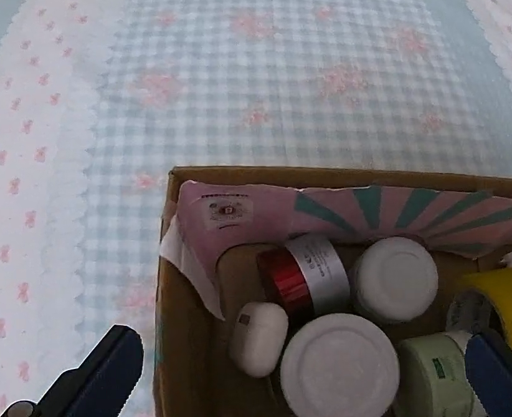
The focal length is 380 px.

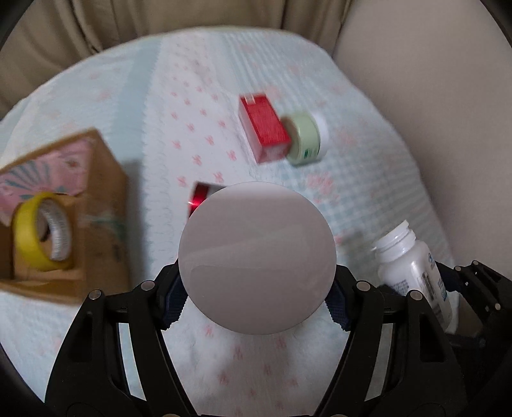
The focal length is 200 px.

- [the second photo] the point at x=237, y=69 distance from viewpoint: 34 cm
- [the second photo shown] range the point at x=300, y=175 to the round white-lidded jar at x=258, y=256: 19 cm
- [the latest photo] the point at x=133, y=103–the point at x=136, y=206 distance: 20 cm
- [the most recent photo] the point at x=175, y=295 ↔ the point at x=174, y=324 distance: 12 cm
